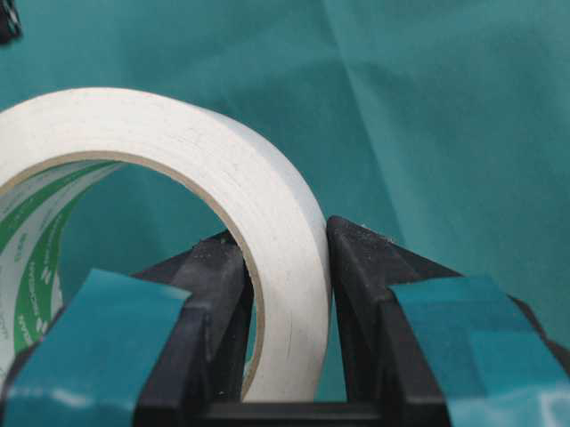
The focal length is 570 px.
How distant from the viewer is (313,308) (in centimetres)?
12.6

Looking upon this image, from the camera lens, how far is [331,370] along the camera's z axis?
311 millimetres

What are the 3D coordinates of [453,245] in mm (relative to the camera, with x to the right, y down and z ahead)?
(98, 20, 310)

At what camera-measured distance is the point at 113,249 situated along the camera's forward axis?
1.095ft

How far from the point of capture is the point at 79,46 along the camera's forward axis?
1.131ft

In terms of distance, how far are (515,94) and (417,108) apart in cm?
5.2

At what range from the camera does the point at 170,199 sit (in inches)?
12.98

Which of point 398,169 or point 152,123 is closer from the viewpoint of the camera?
point 152,123

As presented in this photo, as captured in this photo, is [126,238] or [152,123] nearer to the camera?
[152,123]

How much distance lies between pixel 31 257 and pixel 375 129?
208mm

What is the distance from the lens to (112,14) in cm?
34.3

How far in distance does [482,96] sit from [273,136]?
4.63 inches

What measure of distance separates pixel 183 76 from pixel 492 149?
18.1 centimetres

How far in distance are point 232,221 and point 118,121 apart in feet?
0.105

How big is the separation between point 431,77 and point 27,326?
0.245 m

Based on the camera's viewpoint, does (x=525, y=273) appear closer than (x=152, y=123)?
No

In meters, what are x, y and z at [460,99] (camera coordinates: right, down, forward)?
(0.102, -0.061, 0.313)

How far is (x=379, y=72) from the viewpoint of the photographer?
1.050ft

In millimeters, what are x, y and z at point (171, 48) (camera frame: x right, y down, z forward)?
(-62, -96, 337)

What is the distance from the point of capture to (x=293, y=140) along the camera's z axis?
32.5cm

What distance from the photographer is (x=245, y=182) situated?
0.122 meters
